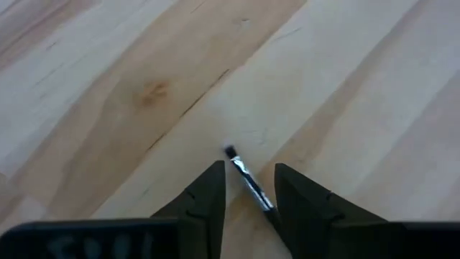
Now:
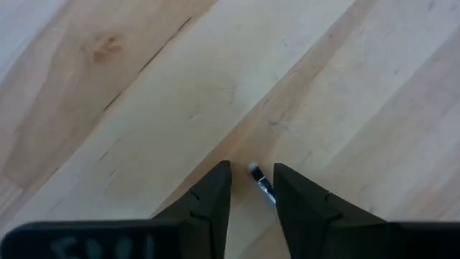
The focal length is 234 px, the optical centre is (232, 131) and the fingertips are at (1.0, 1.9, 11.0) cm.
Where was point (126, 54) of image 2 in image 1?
[171, 99]
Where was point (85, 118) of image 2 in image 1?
[131, 157]
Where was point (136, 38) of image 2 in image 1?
[181, 85]
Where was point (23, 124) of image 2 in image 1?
[73, 162]
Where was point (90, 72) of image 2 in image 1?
[138, 114]
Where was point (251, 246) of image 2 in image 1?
out of view
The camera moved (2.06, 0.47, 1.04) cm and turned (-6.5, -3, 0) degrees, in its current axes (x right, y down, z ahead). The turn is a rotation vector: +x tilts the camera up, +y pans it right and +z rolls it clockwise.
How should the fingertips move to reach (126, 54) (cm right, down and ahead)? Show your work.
In image 1: (171, 99)
Lens distortion: small
With the camera's turn undone = (171, 99) rotated by (6.5, 3, 0) degrees = (183, 72)
Disparity in x = 183 - 126 = 57 px
Pixels from centre = 183 - 232 = -49 px
Depth = (focal length × move right - pixels from centre × move ahead) / disparity = (234 × 2.06 - (-49) × 1.04) / 57 = (482.04 - (-50.96)) / 57 = 533 / 57 = 9.4 cm
Right of the camera = (x - centre x) × depth / focal length = (126 - 232) × 9.4 / 234 = -4.3 cm
Down from the camera = (y - centre y) × depth / focal length = (54 - 131) × 9.4 / 234 = -3.1 cm
Offset = (right, down, depth) - fingertips = (-4.3, -3.1, 9.4) - (1.0, 1.9, 11.0) = (-5.3, -5.0, -1.6) cm
Between the fingers? no
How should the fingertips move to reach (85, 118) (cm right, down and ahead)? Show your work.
In image 1: (131, 157)
Lens distortion: small
With the camera's turn undone = (131, 157) rotated by (6.5, 3, 0) degrees = (146, 130)
Disparity in x = 146 - 85 = 61 px
Pixels from centre = 146 - 232 = -86 px
Depth = (focal length × move right - pixels from centre × move ahead) / disparity = (234 × 2.06 - (-86) × 1.04) / 61 = (482.04 - (-89.44)) / 61 = 571.48 / 61 = 9.4 cm
Right of the camera = (x - centre x) × depth / focal length = (85 - 232) × 9.4 / 234 = -5.9 cm
Down from the camera = (y - centre y) × depth / focal length = (118 - 131) × 9.4 / 234 = -0.5 cm
Offset = (right, down, depth) - fingertips = (-5.9, -0.5, 9.4) - (1.0, 1.9, 11.0) = (-6.9, -2.4, -1.6) cm
Between the fingers? no
